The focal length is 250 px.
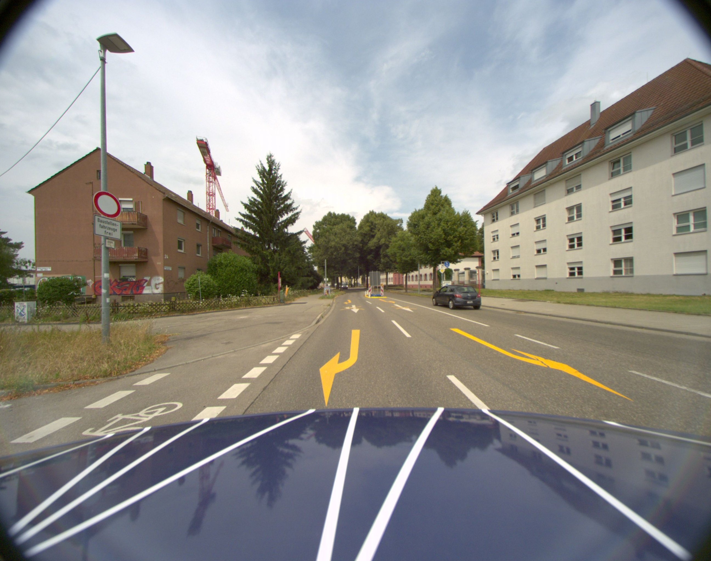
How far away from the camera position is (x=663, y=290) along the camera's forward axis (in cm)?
1747

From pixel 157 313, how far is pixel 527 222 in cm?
3558

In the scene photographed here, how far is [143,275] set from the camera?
68.8ft

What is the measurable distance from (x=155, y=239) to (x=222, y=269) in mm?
5919

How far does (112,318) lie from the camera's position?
38.5 feet

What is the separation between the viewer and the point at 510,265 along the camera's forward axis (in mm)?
32200

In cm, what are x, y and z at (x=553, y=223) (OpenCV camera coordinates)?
(2040, -618, 2582)

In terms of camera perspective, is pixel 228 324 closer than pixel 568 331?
No

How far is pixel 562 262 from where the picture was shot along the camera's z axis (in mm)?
24995

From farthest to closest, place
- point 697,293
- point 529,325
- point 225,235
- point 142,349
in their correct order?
point 225,235 → point 697,293 → point 529,325 → point 142,349

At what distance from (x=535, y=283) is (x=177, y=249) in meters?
37.4

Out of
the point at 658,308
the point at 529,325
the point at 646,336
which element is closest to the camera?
the point at 646,336

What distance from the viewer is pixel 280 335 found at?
8118 millimetres

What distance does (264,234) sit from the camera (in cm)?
3040

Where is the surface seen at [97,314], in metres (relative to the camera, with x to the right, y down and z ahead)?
(-12.29, 1.45, 11.82)

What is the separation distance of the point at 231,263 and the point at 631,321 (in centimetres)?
2860

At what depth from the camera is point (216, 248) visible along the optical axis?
31.6 meters

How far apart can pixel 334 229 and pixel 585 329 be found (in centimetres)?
4650

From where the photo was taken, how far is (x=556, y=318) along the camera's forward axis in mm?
11145

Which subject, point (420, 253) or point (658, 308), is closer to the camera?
point (658, 308)

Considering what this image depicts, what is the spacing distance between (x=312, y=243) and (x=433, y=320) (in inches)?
1984

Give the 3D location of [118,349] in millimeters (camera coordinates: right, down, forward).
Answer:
(-5133, 1420, 5387)

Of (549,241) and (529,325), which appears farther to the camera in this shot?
(549,241)
